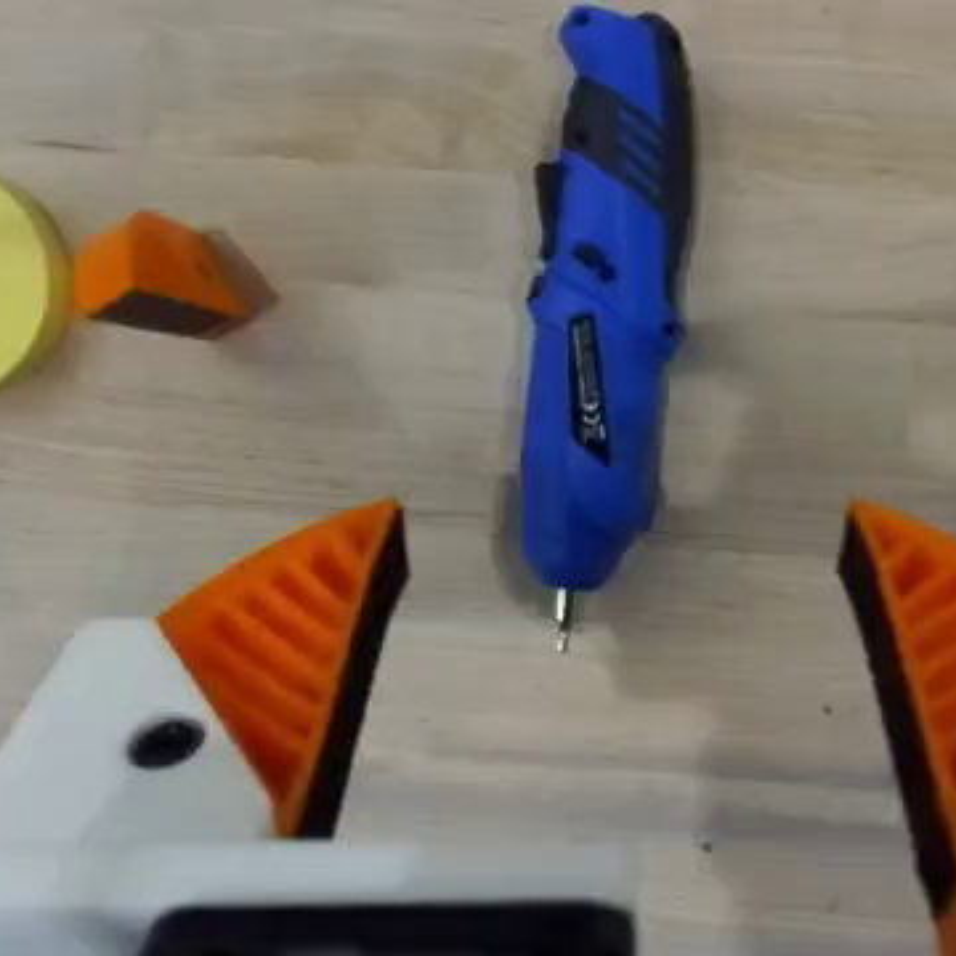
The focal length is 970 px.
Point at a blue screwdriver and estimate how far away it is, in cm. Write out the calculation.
Pixel: (617, 187)
Opposite edges: (535, 326), (681, 335)
Size in pixels = sqrt((681 - 535)^2 + (335 - 326)^2) = 146 px
Real size: about 5.2 cm
Distance from the camera = focal length * real size / size in pixels = 970 * 5.2 / 146 = 34.5 cm
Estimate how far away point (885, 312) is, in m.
0.369
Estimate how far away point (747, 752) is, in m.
0.379
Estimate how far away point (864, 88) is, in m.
0.365
